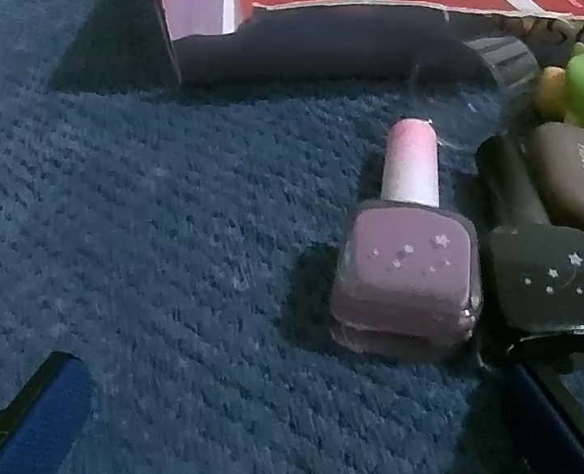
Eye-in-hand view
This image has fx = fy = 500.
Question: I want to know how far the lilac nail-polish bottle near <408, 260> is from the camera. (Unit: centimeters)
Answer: 11.7 cm

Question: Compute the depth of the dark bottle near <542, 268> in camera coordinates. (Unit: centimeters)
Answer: 11.4 cm

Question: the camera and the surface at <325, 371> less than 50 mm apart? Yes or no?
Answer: No

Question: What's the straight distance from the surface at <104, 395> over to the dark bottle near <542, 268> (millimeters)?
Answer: 112 mm

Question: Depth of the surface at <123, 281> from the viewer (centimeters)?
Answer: 13.3 cm

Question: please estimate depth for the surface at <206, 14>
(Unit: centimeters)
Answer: 24.2 cm

